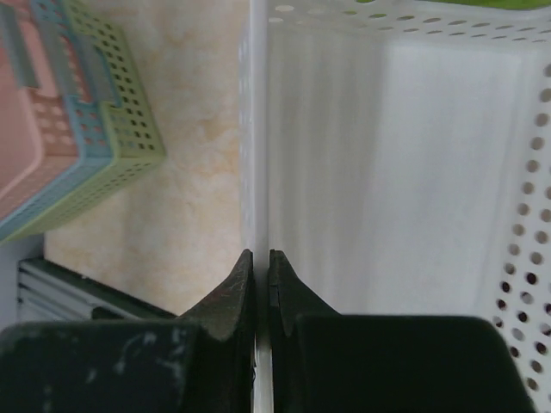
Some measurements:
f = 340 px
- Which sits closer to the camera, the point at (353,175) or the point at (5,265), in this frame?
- Should be the point at (353,175).
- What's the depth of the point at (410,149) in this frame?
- Somewhere near 232mm.
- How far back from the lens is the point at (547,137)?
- About 224mm from the camera.
